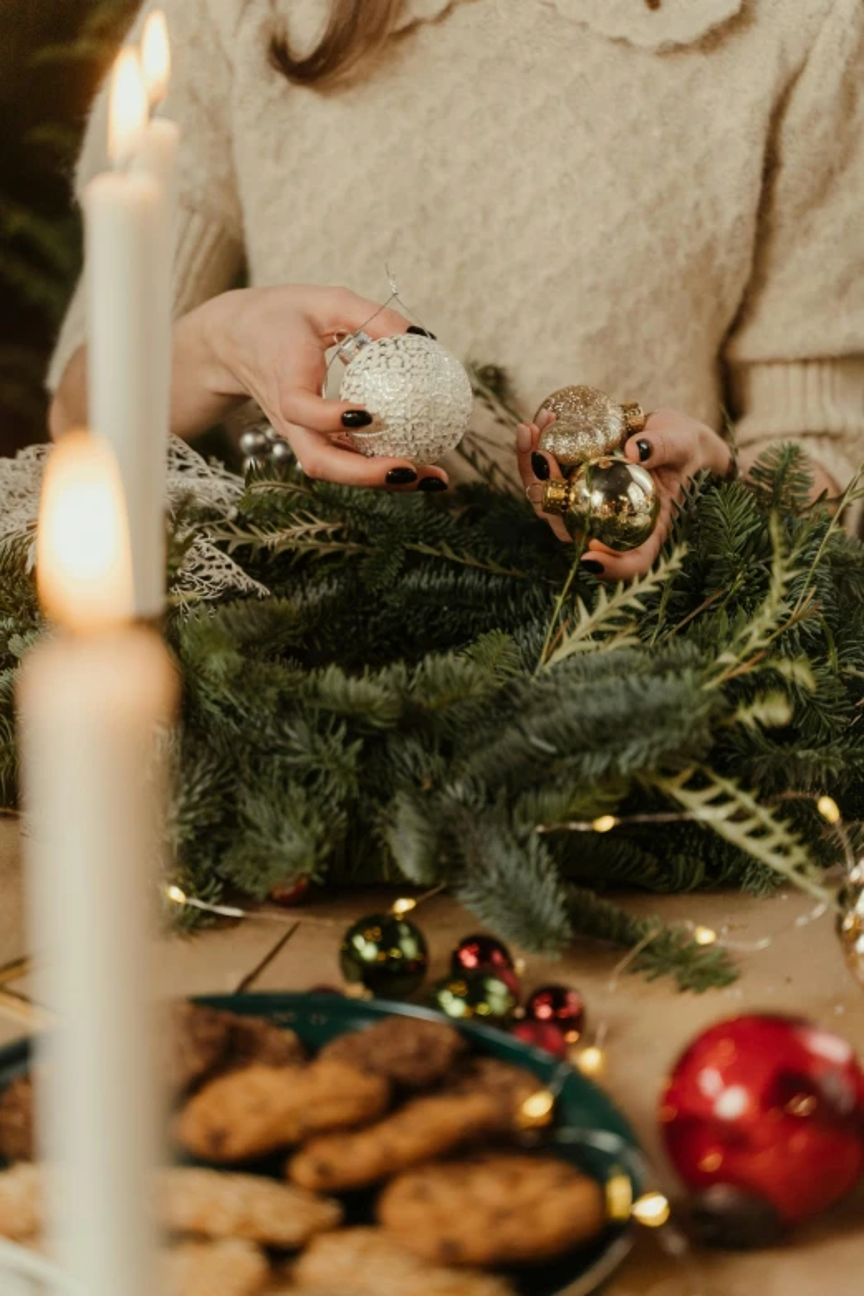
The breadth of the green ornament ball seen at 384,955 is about 3.6 cm.
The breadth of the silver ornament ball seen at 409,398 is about 6.8 cm.
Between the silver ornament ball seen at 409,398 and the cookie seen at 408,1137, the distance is 43.6 cm.
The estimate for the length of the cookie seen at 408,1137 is 8.6 cm.
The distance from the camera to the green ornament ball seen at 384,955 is 76.2 cm.
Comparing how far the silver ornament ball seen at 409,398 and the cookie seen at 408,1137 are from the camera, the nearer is the cookie.
